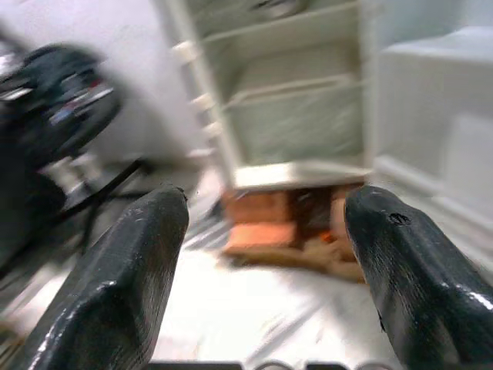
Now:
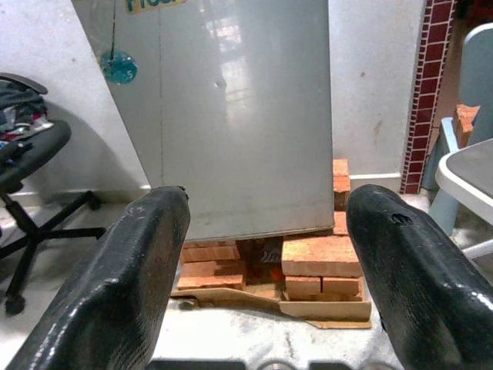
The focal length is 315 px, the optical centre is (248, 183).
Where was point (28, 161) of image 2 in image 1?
[89, 126]
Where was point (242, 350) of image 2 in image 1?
[292, 306]
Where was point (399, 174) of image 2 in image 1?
hidden
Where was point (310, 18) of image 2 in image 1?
out of view
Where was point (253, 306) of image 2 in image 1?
[302, 266]
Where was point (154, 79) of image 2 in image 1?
[209, 36]
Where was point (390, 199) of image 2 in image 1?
on the gripper
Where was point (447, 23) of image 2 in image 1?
out of view
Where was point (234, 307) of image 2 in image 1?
[283, 266]
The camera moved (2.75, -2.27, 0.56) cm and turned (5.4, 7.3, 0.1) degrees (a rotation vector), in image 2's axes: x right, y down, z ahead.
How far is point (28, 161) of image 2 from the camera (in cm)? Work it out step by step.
Match in image 1: (89, 126)
Lens distortion: small
Without the rotation = (89, 126) rotated by (-5.4, -7.3, -0.1) degrees = (37, 153)
Shift in x = 37 - 28 = 9 px, too small to triangulate
Estimated depth ≈ 95.1 cm
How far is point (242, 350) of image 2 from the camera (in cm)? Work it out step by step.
Match in image 1: (292, 306)
Lens distortion: small
Without the rotation = (292, 306) rotated by (-5.4, -7.3, -0.1) degrees = (253, 340)
Shift in x = 253 - 242 = 11 px
Pixels from centre = 253 - 248 = 5 px
Depth = (focal length · move right - pixels from centre · move ahead) / shift = (315 · 2.75 - 5 · 0.56) / 11 = (866.25 - 2.8) / 11 = 863.45 / 11 = 78.5 cm
